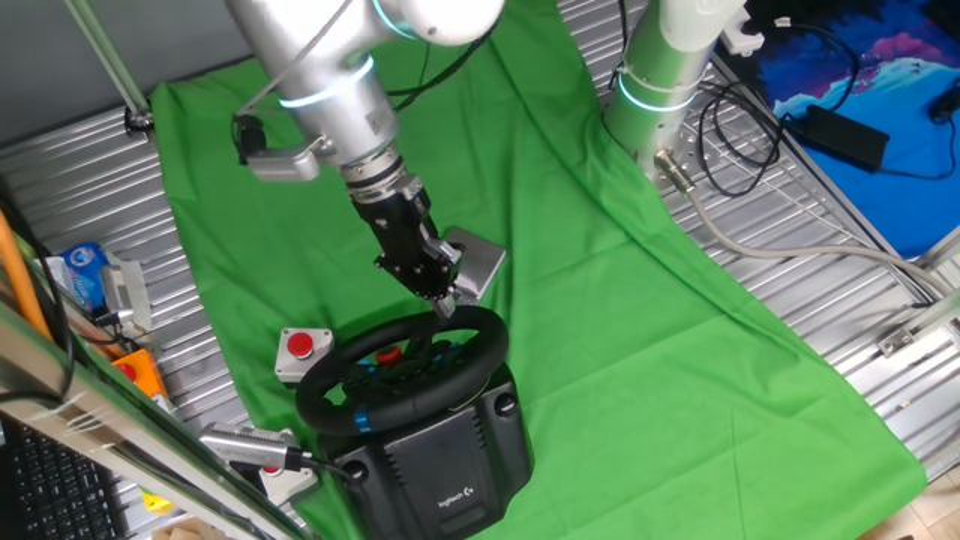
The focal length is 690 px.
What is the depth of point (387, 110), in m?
0.699
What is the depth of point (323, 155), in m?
0.694
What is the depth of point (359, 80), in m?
0.666
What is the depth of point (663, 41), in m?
0.961
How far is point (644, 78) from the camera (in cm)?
103.4
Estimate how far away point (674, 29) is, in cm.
93.1
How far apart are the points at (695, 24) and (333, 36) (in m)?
0.522
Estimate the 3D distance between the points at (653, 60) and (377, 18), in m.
0.513
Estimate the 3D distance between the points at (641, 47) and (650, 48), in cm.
1.9
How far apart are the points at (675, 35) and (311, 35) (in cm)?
53.8
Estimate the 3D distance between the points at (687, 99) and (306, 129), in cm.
64.7
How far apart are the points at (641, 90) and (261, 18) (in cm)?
62.8
